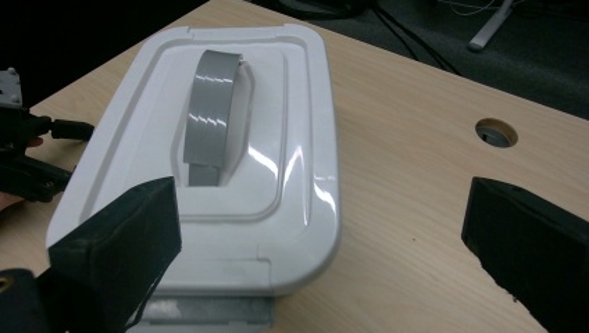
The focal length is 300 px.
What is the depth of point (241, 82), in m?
0.24
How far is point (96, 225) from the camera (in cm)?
6.1
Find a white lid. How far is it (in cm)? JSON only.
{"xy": [260, 225], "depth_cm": 17.5}
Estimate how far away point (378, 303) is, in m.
0.27
